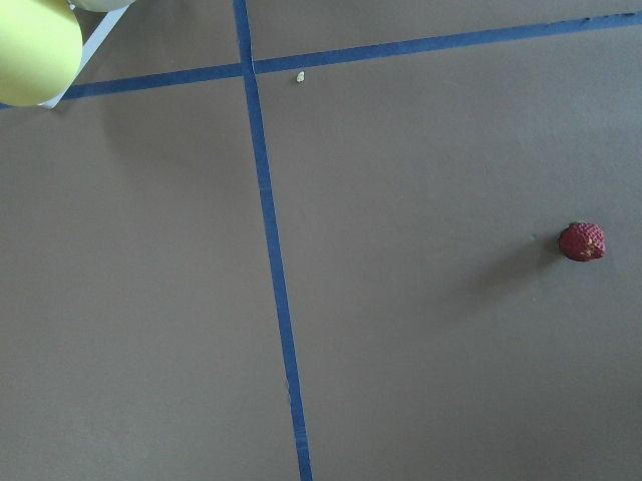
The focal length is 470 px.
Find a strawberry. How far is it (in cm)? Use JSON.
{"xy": [580, 243], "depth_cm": 34.4}
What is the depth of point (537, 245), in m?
0.371
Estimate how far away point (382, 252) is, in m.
0.371
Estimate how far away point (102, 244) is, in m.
0.368
